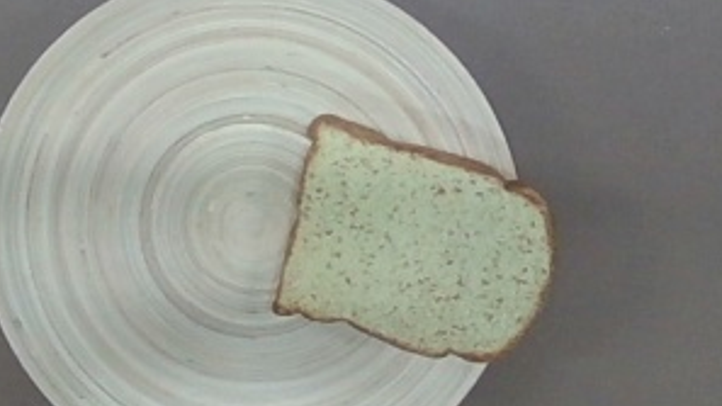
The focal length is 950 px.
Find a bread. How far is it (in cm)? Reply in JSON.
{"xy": [414, 249], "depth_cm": 50.9}
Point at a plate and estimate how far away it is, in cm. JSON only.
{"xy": [144, 164], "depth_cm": 53.8}
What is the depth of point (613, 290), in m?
0.557
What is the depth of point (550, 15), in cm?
52.9
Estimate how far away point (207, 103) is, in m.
0.530
